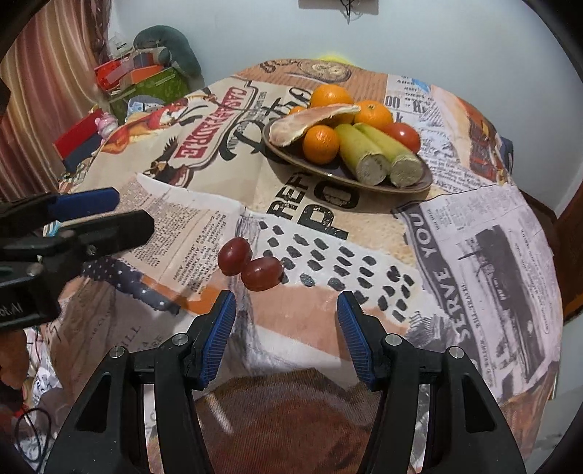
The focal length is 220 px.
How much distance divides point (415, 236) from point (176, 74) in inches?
65.12

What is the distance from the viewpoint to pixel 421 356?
6.4cm

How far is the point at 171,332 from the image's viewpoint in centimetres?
13.2

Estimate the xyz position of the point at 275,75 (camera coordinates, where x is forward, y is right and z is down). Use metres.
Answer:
(0.396, -0.021, -0.362)

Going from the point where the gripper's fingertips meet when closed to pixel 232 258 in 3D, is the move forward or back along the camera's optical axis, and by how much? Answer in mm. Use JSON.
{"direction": "forward", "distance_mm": 24}

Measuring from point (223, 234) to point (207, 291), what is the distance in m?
0.048

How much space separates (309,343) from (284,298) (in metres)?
0.034

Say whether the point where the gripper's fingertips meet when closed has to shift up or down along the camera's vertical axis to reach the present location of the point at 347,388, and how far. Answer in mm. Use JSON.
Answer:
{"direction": "down", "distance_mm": 54}

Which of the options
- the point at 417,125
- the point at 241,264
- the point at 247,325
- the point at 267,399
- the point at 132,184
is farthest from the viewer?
the point at 417,125

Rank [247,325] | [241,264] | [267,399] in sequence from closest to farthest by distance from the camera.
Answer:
[267,399], [247,325], [241,264]

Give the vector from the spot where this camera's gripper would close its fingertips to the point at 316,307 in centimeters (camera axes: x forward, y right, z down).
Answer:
(1.3, 1.9, 0.6)

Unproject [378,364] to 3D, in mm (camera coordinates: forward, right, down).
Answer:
(64, 32, 42)

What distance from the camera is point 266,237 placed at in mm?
173

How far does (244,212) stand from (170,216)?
71 mm

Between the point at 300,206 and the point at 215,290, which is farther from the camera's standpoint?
the point at 300,206

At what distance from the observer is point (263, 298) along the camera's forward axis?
147 mm

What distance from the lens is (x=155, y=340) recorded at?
125 mm

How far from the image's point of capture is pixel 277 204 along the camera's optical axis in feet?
0.630

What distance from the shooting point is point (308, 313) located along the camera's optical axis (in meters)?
0.139

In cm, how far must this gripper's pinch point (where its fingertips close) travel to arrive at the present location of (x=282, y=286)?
2.3

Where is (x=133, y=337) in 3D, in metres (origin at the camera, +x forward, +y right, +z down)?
(0.123, -0.108, 0.068)

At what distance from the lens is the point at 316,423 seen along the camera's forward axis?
3.95 inches

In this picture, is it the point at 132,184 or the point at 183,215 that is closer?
the point at 183,215

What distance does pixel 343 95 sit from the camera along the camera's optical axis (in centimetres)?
22.3

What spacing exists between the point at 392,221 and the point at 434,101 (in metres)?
0.381

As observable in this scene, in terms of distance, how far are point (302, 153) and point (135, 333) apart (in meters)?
0.209

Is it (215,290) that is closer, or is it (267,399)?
(267,399)
